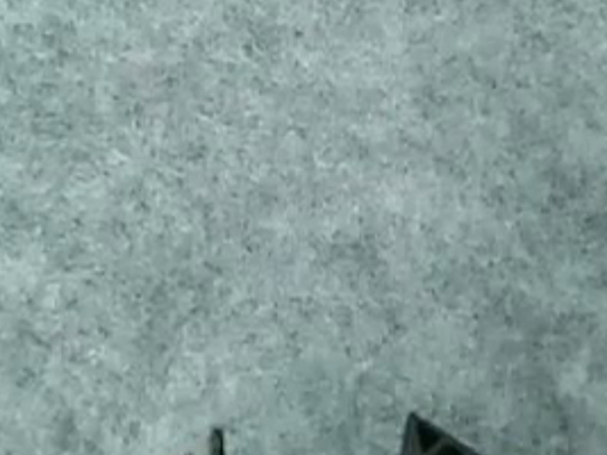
Q: Quick check: how far is the table seen at (x=298, y=121) from the spot at (x=360, y=126), in cm? Leave out the unit.
A: 1.2
Q: Depth reading at the table seen at (x=298, y=121), in cm? Leave out the unit.
A: 20.3
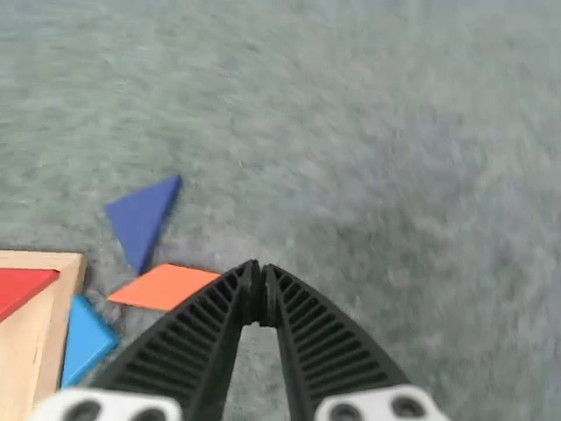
Q: Quick check: how far is the orange parallelogram seen at (x=166, y=287) from the spot at (x=316, y=169), in cm? Leave out the unit.
A: 12.3
Q: Depth reading at the spot at (x=318, y=393), in cm? Leave out the unit.
A: 8.1
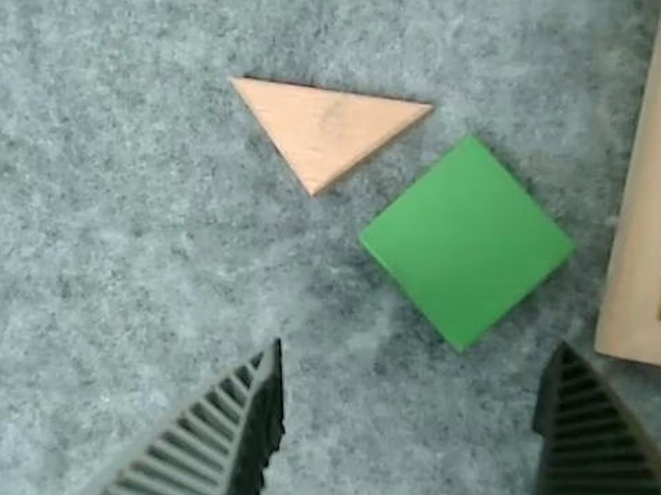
Q: Quick check: how far is the tan triangle seen at (x=326, y=127) from the green square seen at (x=467, y=238), in cm? Leave out the unit.
A: 4.3
Q: Depth reading at the tan triangle seen at (x=326, y=127), in cm? Leave out the unit.
A: 15.0
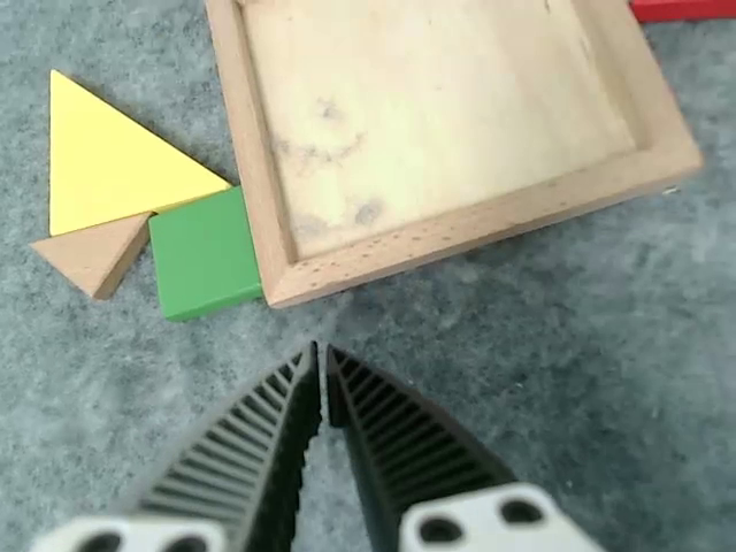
Q: Quick check: how far is the spot at (x=395, y=211) from the green square seen at (x=204, y=254), in cm? Leave out the unit.
A: 6.0
Q: Depth reading at the green square seen at (x=204, y=254), in cm? Leave out the unit.
A: 15.9
